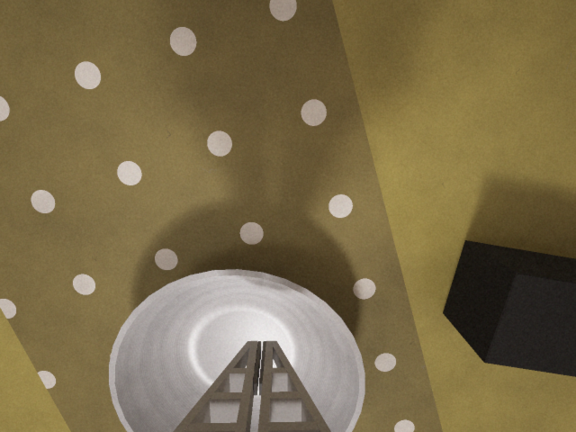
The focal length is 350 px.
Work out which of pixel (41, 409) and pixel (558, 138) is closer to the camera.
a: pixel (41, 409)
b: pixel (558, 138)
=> b
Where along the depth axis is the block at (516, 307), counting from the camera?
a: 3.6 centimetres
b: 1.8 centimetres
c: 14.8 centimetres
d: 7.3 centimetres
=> c
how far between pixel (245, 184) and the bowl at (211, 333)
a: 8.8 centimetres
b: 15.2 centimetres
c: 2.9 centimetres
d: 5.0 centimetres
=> a
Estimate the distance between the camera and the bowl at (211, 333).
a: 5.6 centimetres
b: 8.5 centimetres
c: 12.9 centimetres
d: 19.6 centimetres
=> d
